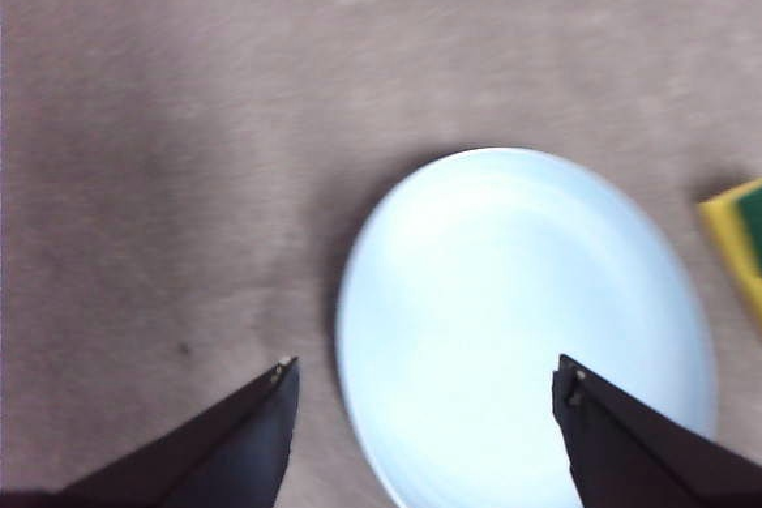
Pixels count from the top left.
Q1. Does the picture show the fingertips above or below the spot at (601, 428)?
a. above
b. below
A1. a.

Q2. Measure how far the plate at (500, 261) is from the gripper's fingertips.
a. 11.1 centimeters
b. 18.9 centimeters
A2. b.

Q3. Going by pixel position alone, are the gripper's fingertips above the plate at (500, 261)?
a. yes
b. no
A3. b.

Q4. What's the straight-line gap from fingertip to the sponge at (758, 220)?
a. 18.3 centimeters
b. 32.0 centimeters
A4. b.

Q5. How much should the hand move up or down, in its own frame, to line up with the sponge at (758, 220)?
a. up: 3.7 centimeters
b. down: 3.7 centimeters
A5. b.

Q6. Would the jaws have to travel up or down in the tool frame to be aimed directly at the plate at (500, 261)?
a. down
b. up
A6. a.

